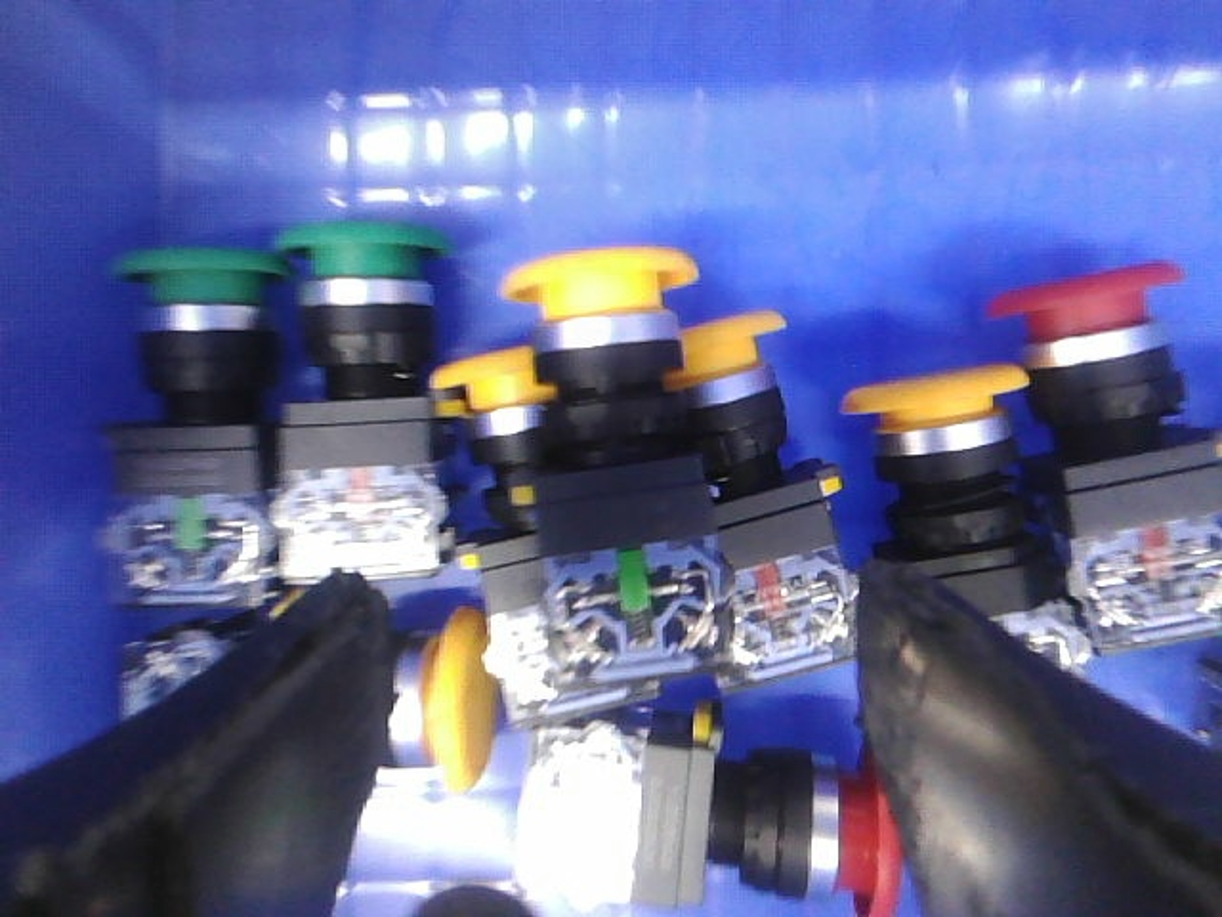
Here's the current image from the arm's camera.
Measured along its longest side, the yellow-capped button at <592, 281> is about 4cm.
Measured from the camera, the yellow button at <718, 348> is 19cm away.
